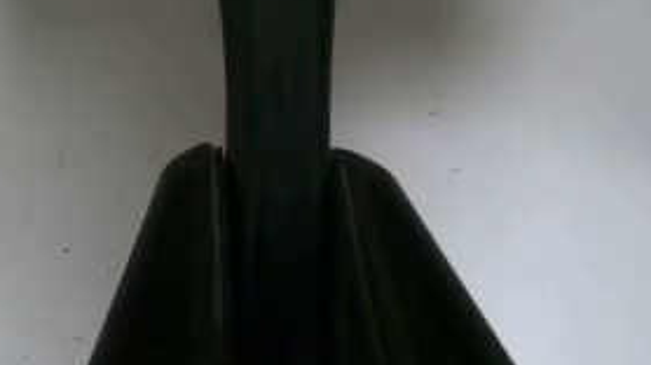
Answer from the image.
Find the depth of the surface at (518, 167).
19 centimeters
If you measured straight from the surface at (647, 246) to the surface at (427, 106) with a ruler, what would you get?
7 centimeters
how far apart the surface at (511, 286) and the surface at (535, 33)
6 centimeters
